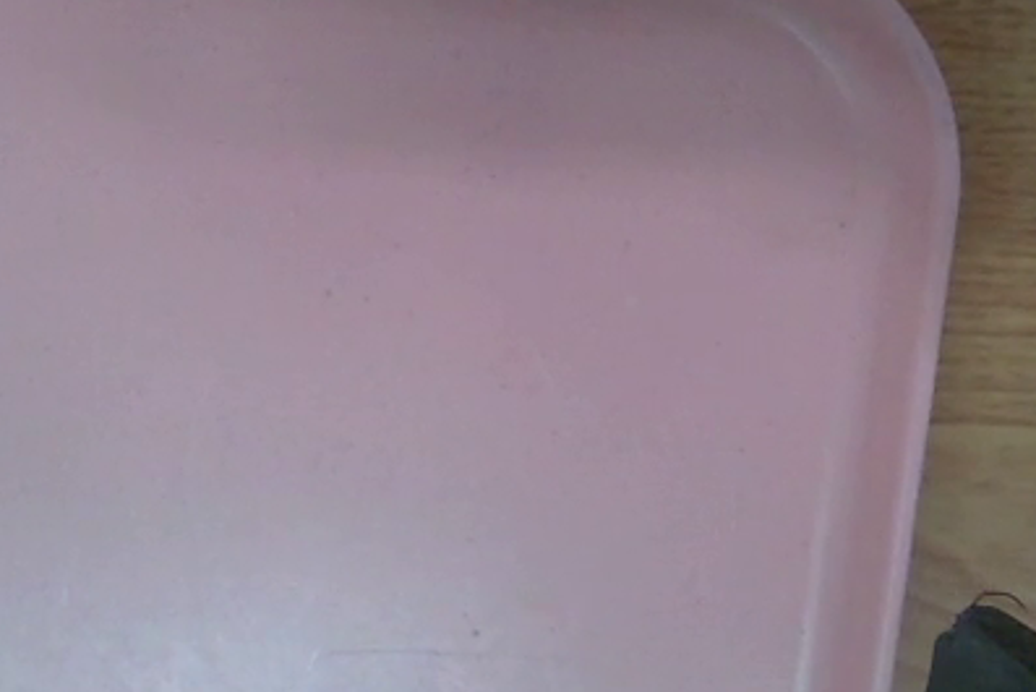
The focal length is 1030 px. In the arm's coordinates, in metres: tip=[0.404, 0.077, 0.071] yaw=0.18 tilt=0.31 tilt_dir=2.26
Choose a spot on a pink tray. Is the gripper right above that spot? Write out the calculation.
Pink tray: at (366, 335)
Spot straight below the gripper: (508, 450)
Error right in the picture ≈ -0.020 m
Error up in the picture ≈ 0.017 m
Picture right, in the arm's axes = (cos(yaw), sin(yaw)) = (cos(0.18), sin(0.18)) = (0.984, 0.179)
Picture up, in the arm's axes = (-sin(yaw), cos(yaw)) = (-0.179, 0.984)
Move = error right * picture right + error up * picture up = -0.020 * (0.984, 0.179) + 0.017 * (-0.179, 0.984) = (-0.023, 0.013) m
New position = tip + move = (0.404, 0.077) + (-0.023, 0.013) = (0.381, 0.090) m
Length of the move = sqrt((-0.023)^2 + 0.013^2) = 0.026 m
Lined up (within 0.02 m)? 0.026 >= 0.02, so no
